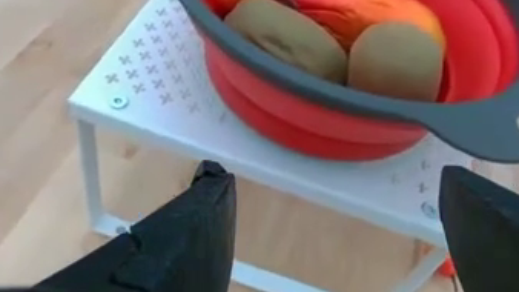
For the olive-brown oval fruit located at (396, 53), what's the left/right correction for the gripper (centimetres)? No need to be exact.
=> 4 cm right
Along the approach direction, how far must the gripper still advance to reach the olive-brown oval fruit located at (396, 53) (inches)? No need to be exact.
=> 5 in
